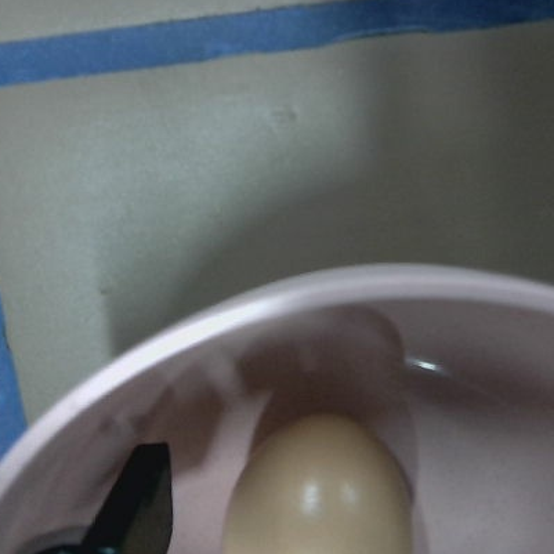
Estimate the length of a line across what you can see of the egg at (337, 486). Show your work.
True span ≈ 3.8 cm
Edges: (236, 486), (406, 486)
Apparent span = 406 − 236 = 170 px
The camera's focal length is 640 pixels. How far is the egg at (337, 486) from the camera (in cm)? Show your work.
Depth = focal length × true span ÷ apparent span = 640 × 3.8 ÷ 170 = 14.3 cm
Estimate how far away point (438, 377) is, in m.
0.157
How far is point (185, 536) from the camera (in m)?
0.160
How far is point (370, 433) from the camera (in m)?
0.150
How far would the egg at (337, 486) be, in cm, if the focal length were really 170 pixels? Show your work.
Depth = focal length × true span ÷ apparent span = 170 × 3.8 ÷ 170 = 3.8 cm
